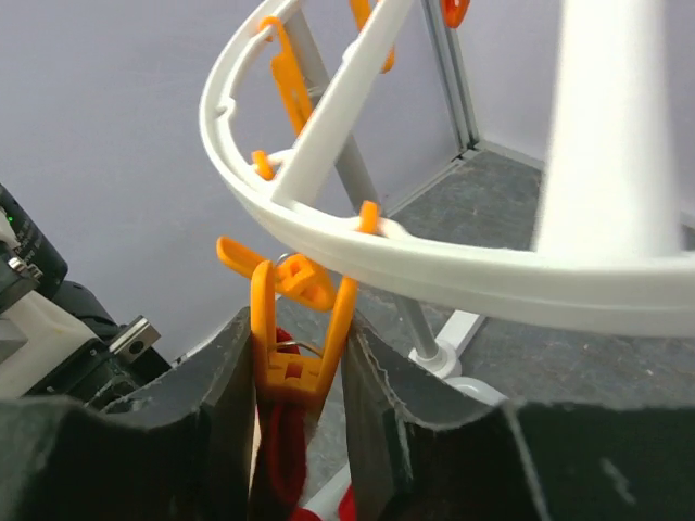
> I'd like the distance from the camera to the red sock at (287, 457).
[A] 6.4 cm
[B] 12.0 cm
B
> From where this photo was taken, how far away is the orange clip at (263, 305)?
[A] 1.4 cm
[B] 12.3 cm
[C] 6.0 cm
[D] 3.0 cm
B
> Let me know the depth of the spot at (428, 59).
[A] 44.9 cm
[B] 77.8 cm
B
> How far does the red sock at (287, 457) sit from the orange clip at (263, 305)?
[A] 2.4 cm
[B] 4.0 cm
B
